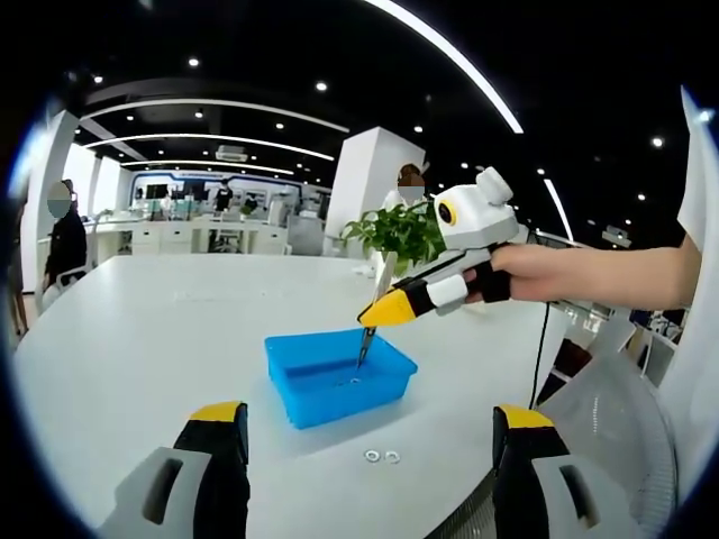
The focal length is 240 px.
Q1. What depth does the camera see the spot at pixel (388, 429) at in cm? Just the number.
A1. 24

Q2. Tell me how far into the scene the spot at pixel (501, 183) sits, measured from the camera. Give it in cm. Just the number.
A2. 18

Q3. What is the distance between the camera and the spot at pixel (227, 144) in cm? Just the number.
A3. 338

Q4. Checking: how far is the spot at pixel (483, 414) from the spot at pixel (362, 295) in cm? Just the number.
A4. 51

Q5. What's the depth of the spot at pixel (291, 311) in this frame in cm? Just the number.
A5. 50

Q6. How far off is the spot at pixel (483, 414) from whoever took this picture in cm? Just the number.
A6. 28

